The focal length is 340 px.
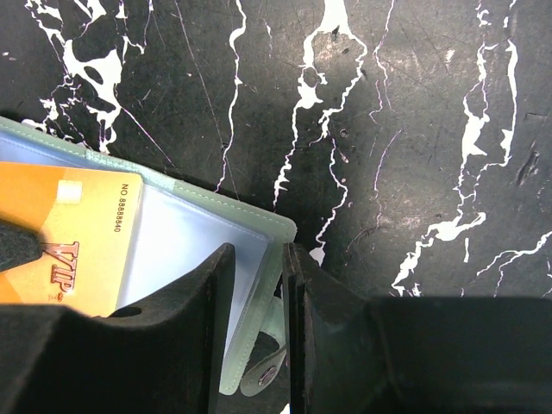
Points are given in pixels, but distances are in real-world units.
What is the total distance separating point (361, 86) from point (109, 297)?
5.92 inches

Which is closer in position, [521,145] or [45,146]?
[521,145]

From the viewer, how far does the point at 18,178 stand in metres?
0.127

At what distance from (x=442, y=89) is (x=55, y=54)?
0.161 m

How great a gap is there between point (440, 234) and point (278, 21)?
0.108 metres

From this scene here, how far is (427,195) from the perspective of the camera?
13.9 centimetres

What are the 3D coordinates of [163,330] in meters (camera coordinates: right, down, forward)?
(-0.017, 0.018, 0.052)

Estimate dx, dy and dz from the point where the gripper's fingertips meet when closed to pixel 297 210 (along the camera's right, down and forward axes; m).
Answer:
(0.018, -0.017, 0.001)

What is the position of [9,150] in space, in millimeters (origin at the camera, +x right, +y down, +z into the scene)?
(-124, -28, 155)

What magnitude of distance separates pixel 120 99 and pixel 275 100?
6.9 cm

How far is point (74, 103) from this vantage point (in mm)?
152

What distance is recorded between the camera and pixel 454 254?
0.145 meters

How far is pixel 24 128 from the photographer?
0.510 ft

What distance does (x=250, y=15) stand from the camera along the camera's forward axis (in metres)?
0.129

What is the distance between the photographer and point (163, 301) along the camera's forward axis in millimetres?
82

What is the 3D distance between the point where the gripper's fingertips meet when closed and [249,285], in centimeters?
2.1

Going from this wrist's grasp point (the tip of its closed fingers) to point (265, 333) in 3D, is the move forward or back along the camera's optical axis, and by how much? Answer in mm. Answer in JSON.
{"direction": "forward", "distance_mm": 20}

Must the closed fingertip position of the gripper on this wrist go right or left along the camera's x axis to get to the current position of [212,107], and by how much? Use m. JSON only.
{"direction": "left", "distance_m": 0.019}

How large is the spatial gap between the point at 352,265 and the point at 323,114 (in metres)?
0.068

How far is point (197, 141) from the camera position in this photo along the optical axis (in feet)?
0.486

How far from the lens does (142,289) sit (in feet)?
0.551

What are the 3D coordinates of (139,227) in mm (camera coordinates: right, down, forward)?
(-64, 8, 158)

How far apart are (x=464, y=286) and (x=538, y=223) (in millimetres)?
39

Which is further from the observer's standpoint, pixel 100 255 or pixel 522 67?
pixel 100 255
